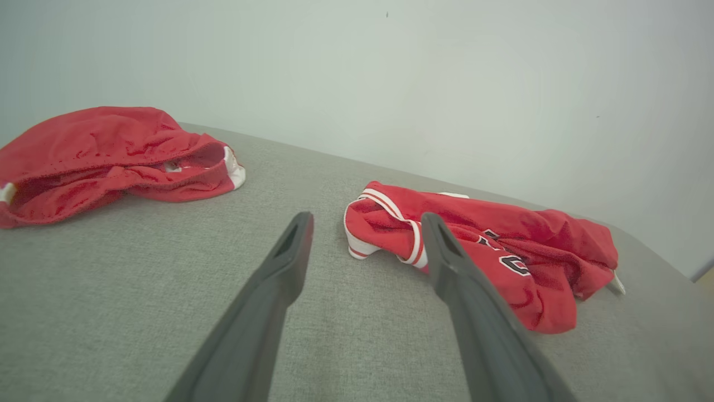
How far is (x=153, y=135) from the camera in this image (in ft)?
1.00

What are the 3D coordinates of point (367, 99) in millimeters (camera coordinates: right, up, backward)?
(23, 251, -599)

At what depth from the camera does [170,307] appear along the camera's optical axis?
0.19 metres

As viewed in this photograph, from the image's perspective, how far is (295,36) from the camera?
0.53 m

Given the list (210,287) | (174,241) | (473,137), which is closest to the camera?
(210,287)

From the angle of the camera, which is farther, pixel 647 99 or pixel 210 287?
pixel 647 99

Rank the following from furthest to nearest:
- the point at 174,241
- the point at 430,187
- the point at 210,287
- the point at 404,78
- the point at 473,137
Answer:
the point at 473,137
the point at 404,78
the point at 430,187
the point at 174,241
the point at 210,287

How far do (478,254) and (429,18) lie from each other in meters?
0.51

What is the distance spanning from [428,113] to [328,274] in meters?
0.51

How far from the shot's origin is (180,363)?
0.539ft

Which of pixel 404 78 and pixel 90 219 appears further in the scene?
pixel 404 78

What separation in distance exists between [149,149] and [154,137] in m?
0.02

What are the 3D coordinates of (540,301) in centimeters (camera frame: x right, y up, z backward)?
(15.7, -7.7, -22.8)

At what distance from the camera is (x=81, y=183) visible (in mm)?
234

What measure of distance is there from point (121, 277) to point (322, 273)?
15.1 centimetres

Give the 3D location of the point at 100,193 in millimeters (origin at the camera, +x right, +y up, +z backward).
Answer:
(-216, 16, -219)

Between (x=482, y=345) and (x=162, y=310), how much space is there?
20.9cm

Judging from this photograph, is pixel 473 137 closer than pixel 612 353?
No

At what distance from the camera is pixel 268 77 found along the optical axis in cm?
56.9

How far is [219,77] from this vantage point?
564mm

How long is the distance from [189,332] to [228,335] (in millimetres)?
153

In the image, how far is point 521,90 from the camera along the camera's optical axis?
0.60 meters

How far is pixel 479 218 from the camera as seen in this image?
27.8cm
